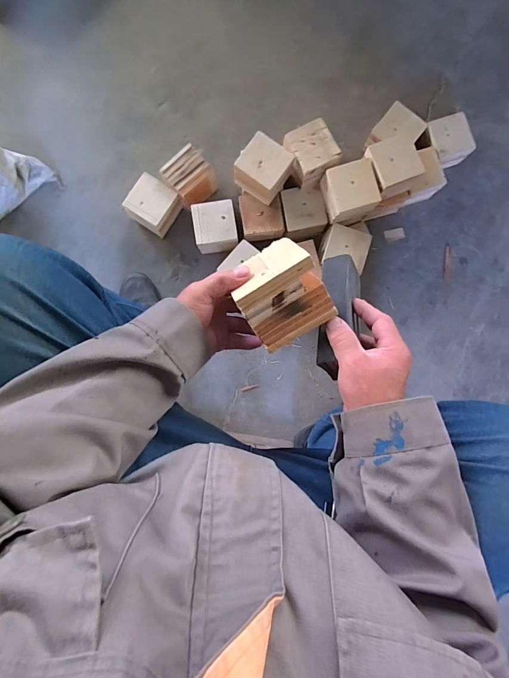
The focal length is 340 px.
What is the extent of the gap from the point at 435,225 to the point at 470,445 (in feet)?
2.120

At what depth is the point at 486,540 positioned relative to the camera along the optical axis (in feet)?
1.130

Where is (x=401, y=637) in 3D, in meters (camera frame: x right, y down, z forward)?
(0.082, 0.167, 0.191)

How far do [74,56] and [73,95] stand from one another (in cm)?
10.9

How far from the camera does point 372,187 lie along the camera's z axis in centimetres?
69.1

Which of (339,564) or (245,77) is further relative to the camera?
(245,77)

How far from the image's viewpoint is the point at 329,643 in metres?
0.200

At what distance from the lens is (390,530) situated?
301mm

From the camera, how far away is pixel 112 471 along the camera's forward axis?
0.313m

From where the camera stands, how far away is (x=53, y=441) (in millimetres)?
286

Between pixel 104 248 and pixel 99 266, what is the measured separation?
0.156 feet

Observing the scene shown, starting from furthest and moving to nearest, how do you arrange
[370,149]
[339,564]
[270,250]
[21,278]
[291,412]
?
[291,412] > [370,149] > [270,250] > [21,278] > [339,564]

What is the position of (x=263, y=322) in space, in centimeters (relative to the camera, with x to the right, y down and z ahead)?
(0.9, -1.8, 37.3)

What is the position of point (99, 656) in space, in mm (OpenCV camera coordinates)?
(-67, 137, 148)

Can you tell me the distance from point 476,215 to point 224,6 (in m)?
0.844

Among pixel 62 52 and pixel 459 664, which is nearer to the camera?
pixel 459 664

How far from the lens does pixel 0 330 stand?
1.058 feet

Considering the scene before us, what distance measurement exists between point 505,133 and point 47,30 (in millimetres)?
1215

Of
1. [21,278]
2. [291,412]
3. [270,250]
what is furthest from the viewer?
[291,412]

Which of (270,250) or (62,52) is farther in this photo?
(62,52)

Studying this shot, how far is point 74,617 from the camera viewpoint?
15.6 cm

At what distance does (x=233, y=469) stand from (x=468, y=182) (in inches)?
36.39

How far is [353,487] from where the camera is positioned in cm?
33.9
